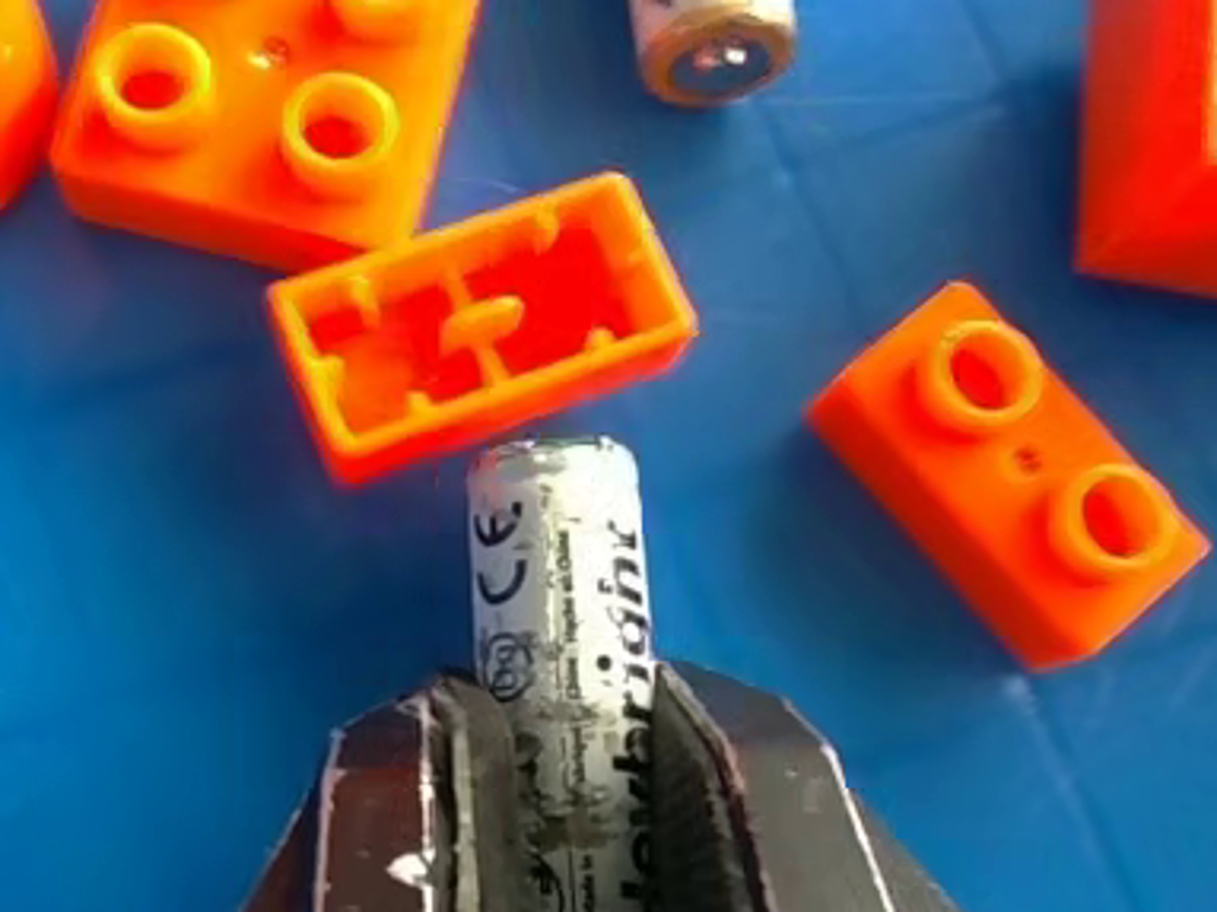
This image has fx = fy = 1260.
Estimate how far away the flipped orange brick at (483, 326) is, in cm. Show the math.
Actual size ≈ 3.3 cm
Opposite edges: (298, 390), (667, 263)
Apparent size = √((667 − 298)² + (390 − 263)²) = 390 px
Distance = focal length × actual size ÷ apparent size = 1260 × 3.3 ÷ 390 = 10.7 cm
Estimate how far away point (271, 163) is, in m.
0.112
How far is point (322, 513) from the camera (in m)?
0.117
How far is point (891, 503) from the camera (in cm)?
11.8
